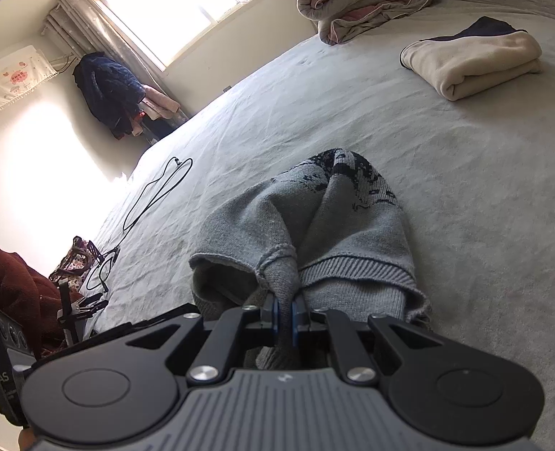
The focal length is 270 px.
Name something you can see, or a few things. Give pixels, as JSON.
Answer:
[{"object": "crumpled grey knitted sweater", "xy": [306, 237]}]

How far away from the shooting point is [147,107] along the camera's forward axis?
2.21m

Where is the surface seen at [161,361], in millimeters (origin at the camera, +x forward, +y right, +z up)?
(58, -30, -35)

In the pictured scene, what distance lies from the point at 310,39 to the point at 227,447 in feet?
4.83

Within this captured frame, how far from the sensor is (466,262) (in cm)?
16.2

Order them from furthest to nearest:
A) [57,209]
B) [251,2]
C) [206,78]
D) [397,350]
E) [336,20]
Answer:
[206,78]
[251,2]
[57,209]
[336,20]
[397,350]

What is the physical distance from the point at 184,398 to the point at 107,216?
1.63m

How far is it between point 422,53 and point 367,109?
13.5 centimetres

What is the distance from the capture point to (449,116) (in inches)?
10.22

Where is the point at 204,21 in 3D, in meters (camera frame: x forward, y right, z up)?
(1.948, -0.712, 1.959)

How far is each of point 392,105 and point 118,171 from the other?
252.9 centimetres

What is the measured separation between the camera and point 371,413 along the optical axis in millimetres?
42

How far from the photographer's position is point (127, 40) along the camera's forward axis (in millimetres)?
1894

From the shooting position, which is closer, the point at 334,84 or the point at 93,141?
the point at 334,84

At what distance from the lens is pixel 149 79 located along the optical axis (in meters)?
2.16

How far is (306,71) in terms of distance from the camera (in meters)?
0.72

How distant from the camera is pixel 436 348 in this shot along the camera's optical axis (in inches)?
2.34

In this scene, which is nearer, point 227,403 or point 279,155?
point 227,403
